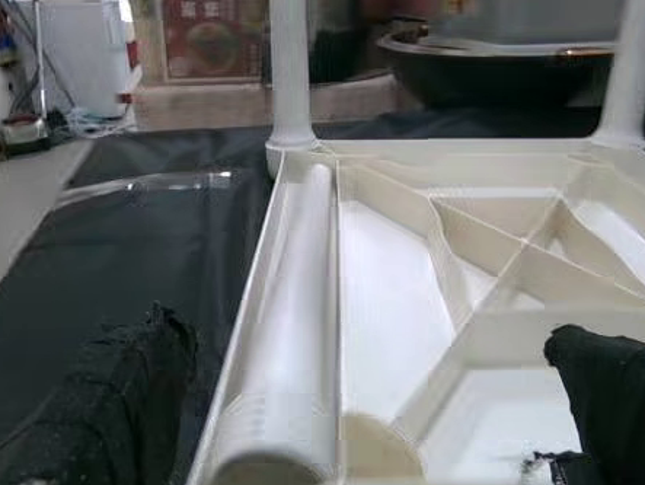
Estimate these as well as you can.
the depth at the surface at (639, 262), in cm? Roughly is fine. 39cm
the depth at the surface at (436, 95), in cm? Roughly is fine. 91cm
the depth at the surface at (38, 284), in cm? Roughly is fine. 41cm
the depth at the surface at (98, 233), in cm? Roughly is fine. 49cm
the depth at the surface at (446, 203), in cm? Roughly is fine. 44cm
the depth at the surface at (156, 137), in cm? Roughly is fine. 78cm
